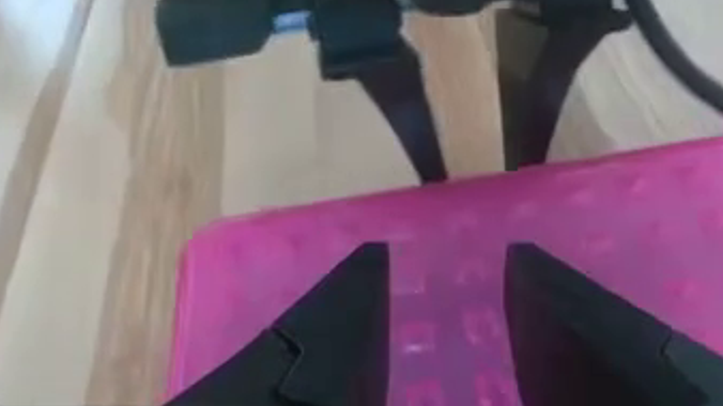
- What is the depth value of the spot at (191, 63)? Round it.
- 0.20 meters.
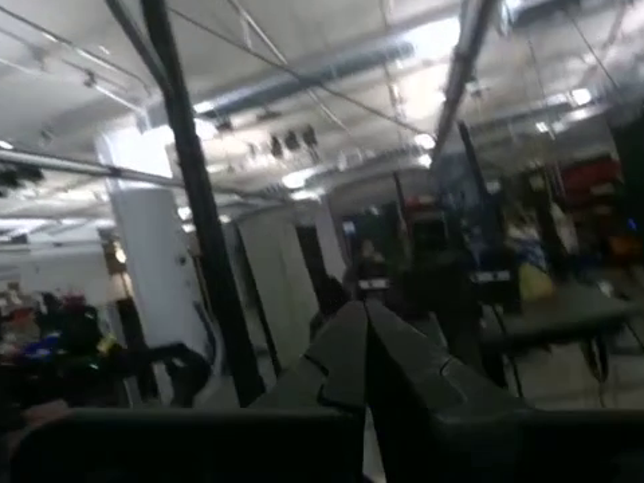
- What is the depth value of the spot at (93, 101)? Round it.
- 3.61 meters.
